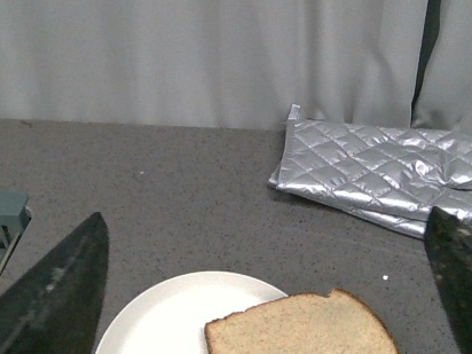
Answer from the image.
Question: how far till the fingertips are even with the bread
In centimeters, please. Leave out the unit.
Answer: 14.5

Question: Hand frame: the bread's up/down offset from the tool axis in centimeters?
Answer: 25.1 down

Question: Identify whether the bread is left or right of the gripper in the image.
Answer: right

